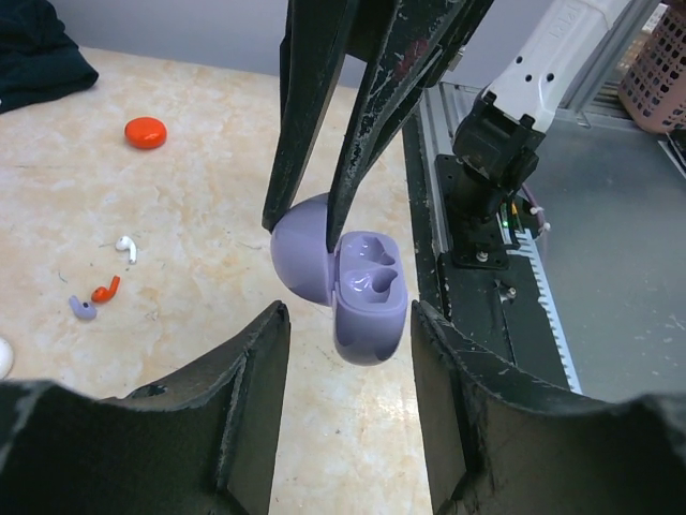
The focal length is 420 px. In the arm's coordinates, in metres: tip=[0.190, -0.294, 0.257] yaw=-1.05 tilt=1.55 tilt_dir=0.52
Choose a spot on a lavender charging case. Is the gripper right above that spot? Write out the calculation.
Lavender charging case: pixel (358, 279)
Where the gripper would land: (351, 312)
Offset right in the picture: about 0.000 m
Offset up in the picture: about -0.006 m, after correcting for the viewing angle (in raw pixels, the point is above the landing spot)
Picture right, in the arm's axes = (cos(yaw), sin(yaw)) = (cos(-1.05), sin(-1.05)) = (0.498, -0.867)
Picture up, in the arm's axes = (-sin(yaw), cos(yaw)) = (0.867, 0.498)
Move = offset right * picture right + offset up * picture up = 0.000 * (0.498, -0.867) + (-0.006) * (0.867, 0.498) = (-0.005, -0.003) m
Goal = tip + move = (0.190, -0.294) + (-0.005, -0.003) = (0.185, -0.297) m
Distance to move = sqrt((-0.005)^2 + (-0.003)^2) = 0.006 m
Lined up (within 0.02 m)? 0.006 < 0.02, so yes
